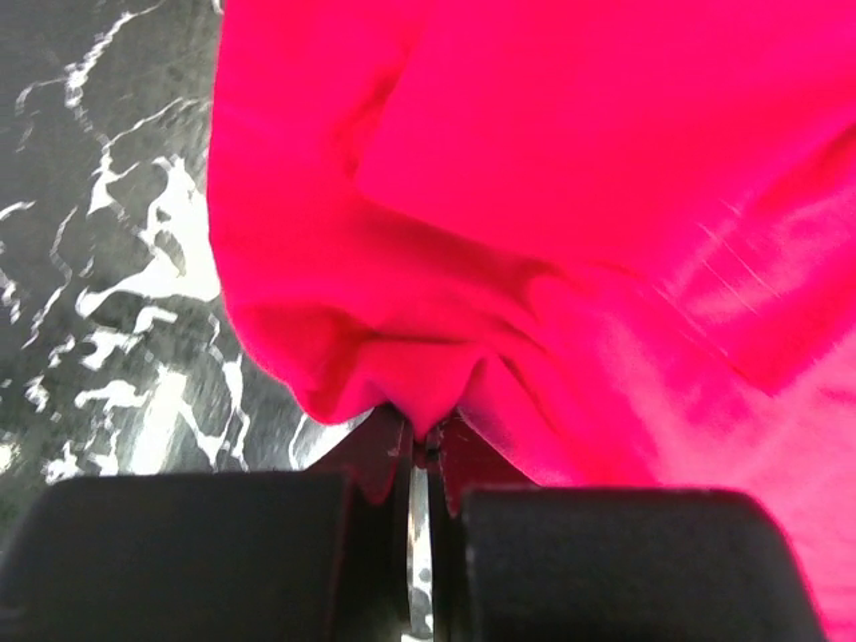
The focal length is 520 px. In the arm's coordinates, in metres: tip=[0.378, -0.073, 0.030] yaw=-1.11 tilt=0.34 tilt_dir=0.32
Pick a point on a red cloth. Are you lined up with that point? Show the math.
Red cloth: pixel (559, 220)
Where the gripper would land: (421, 366)
Offset right in the picture: about 0.035 m
Offset up in the picture: about 0.048 m
Picture right, in the arm's axes = (cos(yaw), sin(yaw)) = (cos(-1.11), sin(-1.11)) = (0.445, -0.896)
Picture up, in the arm's axes = (-sin(yaw), cos(yaw)) = (0.896, 0.445)
Move = offset right * picture right + offset up * picture up = 0.035 * (0.445, -0.896) + 0.048 * (0.896, 0.445) = (0.059, -0.010) m
Goal = tip + move = (0.378, -0.073) + (0.059, -0.010) = (0.437, -0.083) m
Length of the move = sqrt(0.059^2 + (-0.010)^2) = 0.060 m
Lined up (within 0.02 m)? 0.060 >= 0.02, so no
